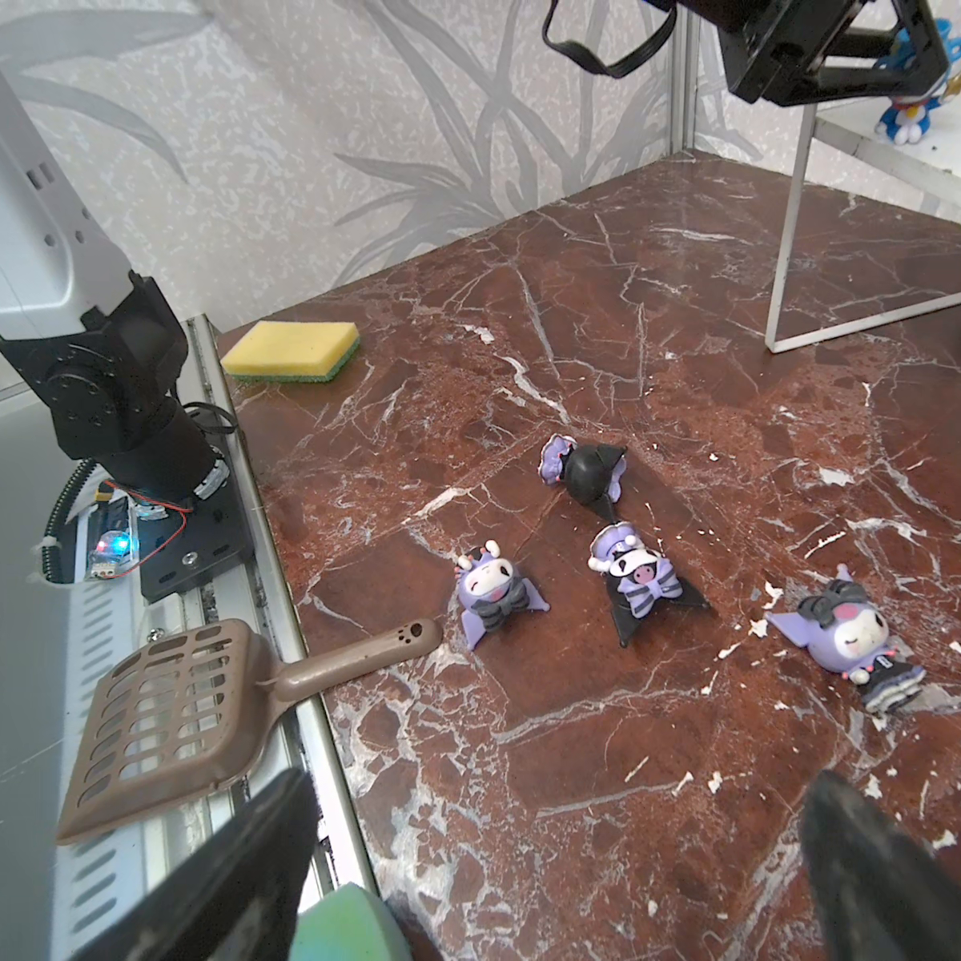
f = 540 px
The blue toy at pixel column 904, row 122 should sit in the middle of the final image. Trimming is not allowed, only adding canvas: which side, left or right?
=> Right
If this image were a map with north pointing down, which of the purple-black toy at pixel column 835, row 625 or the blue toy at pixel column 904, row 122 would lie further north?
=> The purple-black toy
